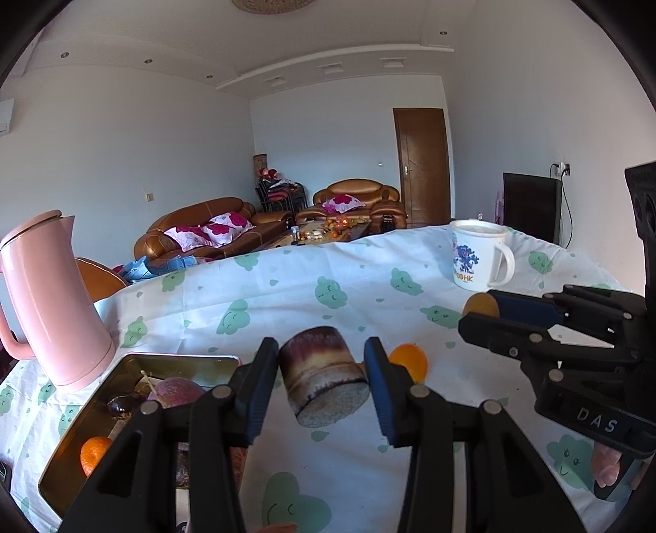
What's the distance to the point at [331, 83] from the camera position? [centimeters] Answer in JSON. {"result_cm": 338.3}
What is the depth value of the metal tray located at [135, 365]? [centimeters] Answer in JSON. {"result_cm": 20.5}
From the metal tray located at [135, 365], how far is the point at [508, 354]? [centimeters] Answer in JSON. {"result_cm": 31.8}
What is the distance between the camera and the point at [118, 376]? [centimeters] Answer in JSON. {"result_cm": 18.0}
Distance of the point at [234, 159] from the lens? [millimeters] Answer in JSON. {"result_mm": 3651}
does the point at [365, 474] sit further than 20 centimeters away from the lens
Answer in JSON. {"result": false}
